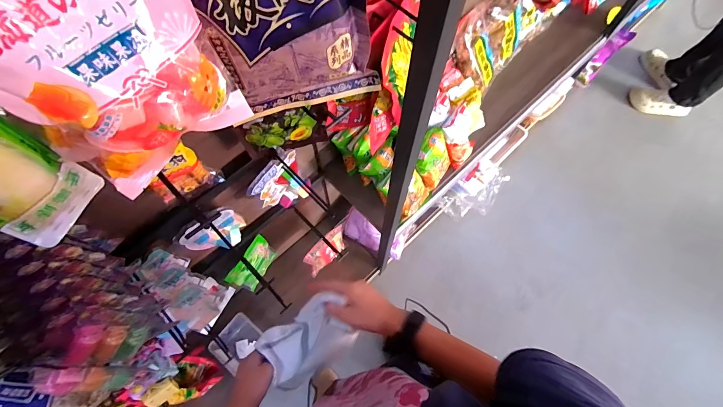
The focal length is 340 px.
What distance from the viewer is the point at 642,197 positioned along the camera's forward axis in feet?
5.532

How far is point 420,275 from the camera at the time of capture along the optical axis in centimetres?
139.4

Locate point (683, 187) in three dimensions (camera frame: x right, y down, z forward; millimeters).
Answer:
(1544, -75, 1609)

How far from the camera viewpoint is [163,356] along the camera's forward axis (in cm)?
74.7

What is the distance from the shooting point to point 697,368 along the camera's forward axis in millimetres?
1385

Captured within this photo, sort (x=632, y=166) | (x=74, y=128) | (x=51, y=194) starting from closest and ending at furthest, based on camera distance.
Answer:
(x=74, y=128) → (x=51, y=194) → (x=632, y=166)

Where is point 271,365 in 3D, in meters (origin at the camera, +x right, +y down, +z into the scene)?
(-0.152, 0.275, 0.570)

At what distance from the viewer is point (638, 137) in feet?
5.641

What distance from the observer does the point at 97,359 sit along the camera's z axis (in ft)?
1.338

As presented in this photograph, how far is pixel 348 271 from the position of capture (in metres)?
1.299

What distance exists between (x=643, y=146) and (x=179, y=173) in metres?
2.103

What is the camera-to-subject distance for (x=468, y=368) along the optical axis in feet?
1.326

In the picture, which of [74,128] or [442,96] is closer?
[74,128]

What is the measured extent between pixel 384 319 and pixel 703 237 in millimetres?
1858

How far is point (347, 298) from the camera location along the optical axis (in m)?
0.497

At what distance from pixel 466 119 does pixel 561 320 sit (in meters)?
0.926

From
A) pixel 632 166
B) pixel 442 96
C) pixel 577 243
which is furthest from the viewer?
pixel 632 166

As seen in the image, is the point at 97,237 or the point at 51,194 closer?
the point at 51,194

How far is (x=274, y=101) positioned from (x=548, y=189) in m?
1.559

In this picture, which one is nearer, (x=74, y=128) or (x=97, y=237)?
(x=74, y=128)

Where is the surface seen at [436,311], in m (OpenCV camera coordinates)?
(0.303, 0.440, 1.366)

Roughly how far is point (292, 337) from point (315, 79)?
0.456 meters

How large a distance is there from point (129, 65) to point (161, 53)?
0.026 metres
